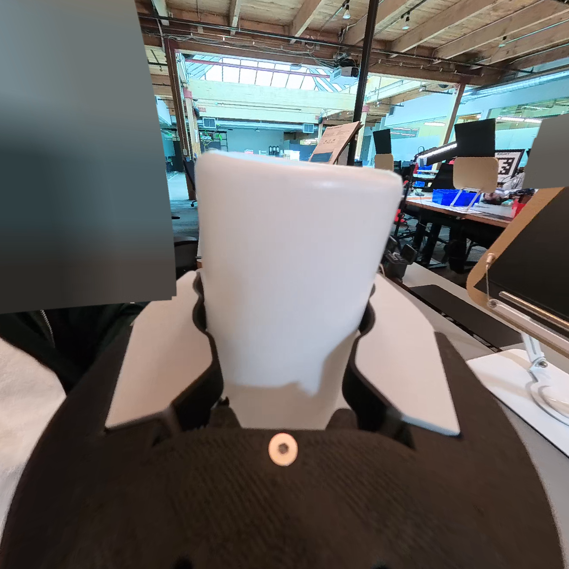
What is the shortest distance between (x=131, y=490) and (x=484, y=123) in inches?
85.62

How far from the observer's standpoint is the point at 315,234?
7.1 cm

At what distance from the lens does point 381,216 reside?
0.241 ft

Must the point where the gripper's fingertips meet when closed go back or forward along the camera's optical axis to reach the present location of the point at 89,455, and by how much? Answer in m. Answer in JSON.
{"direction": "back", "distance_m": 0.093}

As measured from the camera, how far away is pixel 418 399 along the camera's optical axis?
6.5cm

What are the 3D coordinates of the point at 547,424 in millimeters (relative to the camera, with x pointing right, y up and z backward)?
(372, -198, -338)

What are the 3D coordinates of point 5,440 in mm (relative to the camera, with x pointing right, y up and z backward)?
(-211, -118, -181)

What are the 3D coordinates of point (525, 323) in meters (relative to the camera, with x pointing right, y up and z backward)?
(0.322, -0.052, -0.319)

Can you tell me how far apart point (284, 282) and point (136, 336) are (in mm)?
54

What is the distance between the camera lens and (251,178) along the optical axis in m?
0.065

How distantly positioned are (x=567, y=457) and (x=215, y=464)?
489 mm

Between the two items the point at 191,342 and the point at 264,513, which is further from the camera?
the point at 191,342

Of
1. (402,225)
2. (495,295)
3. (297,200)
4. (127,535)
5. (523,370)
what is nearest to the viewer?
(127,535)

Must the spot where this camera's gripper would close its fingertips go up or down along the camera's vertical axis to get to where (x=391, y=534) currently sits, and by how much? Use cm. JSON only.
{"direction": "down", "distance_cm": 4.9}

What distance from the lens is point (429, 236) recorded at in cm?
246.9

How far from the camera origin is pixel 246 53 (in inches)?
187.94

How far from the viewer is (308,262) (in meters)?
0.075

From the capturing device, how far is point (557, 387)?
0.389m

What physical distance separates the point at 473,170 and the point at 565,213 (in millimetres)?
1816

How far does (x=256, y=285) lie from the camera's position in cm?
8.0

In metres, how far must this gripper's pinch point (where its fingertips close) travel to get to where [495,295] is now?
0.390

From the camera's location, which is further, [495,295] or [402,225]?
[402,225]

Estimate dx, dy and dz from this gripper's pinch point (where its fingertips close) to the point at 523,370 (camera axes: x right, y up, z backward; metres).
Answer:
(0.424, -0.160, -0.277)

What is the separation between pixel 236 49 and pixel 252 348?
21.920 feet

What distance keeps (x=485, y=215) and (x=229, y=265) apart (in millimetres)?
2170

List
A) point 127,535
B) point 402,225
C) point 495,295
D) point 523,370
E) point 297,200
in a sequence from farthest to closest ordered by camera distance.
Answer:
1. point 402,225
2. point 523,370
3. point 495,295
4. point 297,200
5. point 127,535

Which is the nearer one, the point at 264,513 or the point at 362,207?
the point at 264,513
